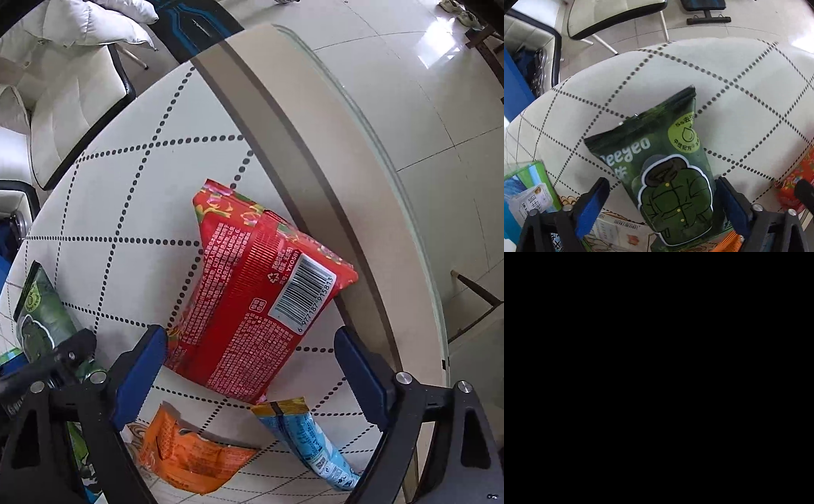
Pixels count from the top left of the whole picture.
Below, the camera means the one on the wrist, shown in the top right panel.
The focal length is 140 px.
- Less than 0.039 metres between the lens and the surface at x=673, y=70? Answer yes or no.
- no
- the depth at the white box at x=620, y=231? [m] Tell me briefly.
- Somewhere near 0.129 metres.
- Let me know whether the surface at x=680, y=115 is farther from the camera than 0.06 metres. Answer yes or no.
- yes
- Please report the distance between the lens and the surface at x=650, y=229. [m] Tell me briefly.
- It's roughly 0.120 metres from the lens.
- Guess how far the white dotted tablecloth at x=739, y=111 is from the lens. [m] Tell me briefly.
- I'd estimate 0.089 metres.
